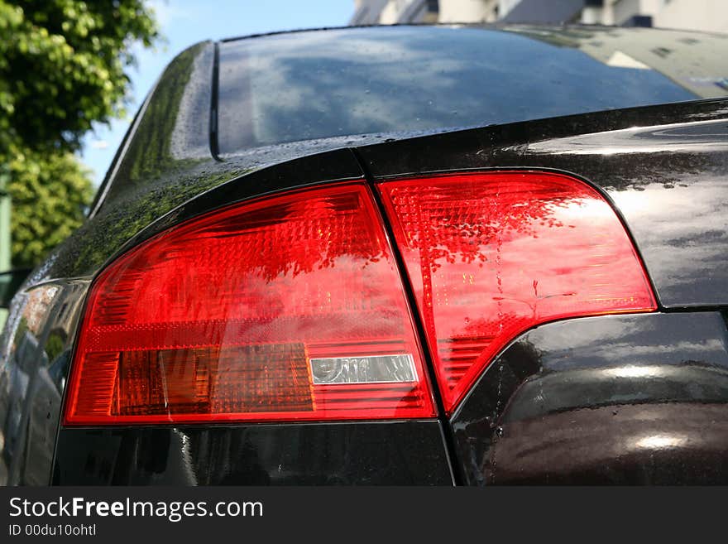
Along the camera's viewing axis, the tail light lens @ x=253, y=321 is 101.5cm out.
